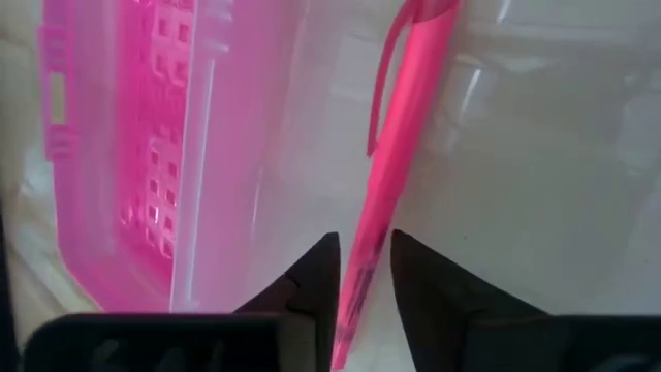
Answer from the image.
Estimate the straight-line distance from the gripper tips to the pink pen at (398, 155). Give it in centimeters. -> The gap is 3.1 cm.
